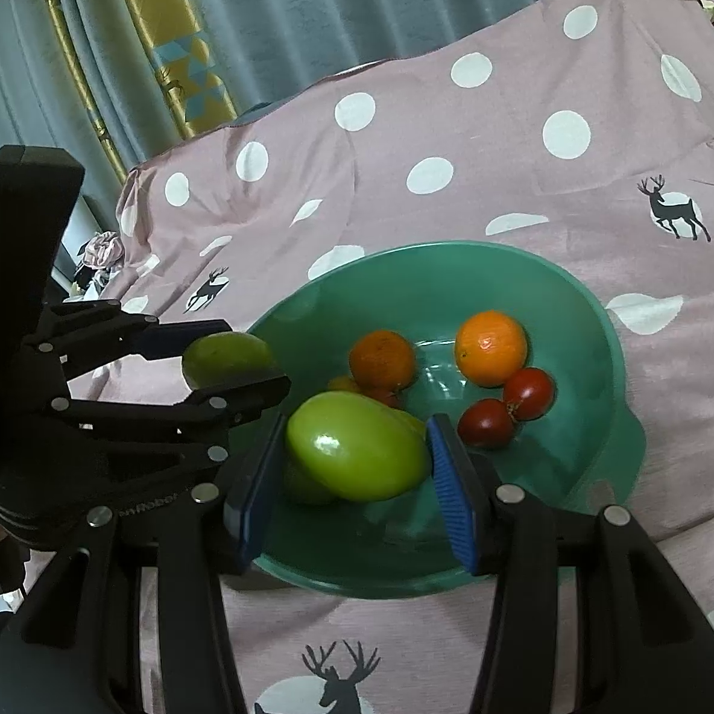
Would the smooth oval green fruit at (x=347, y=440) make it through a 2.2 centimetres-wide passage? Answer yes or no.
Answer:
no
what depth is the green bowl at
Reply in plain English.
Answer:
It's 15.0 centimetres away.
